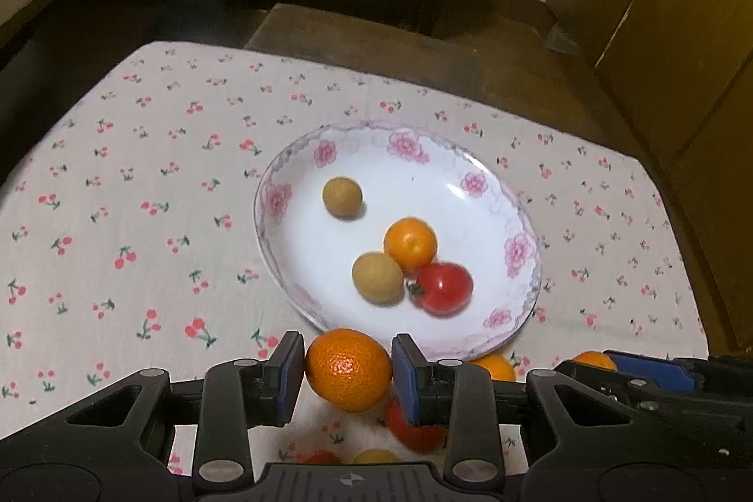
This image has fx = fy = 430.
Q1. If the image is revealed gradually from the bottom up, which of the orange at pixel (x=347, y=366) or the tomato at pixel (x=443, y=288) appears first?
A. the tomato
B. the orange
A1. B.

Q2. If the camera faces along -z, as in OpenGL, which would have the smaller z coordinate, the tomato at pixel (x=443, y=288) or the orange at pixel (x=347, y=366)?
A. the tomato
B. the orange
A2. A.

